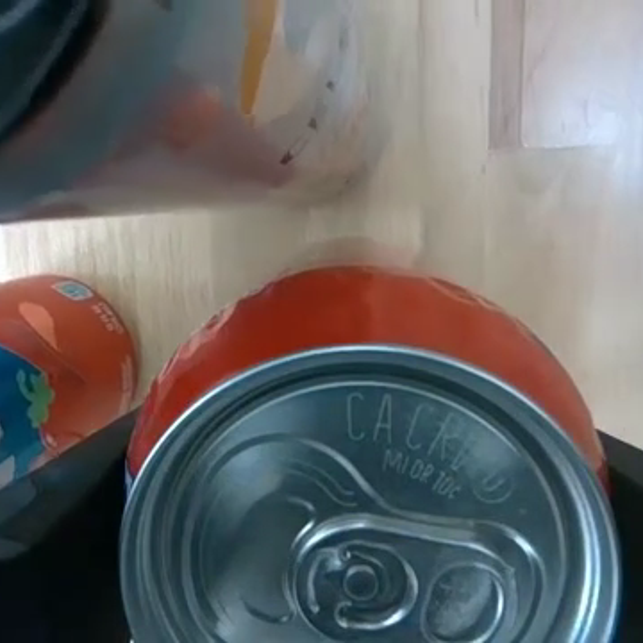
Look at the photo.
Input: Depth reading at the red can at (368, 468)? In m, please.
Output: 0.072
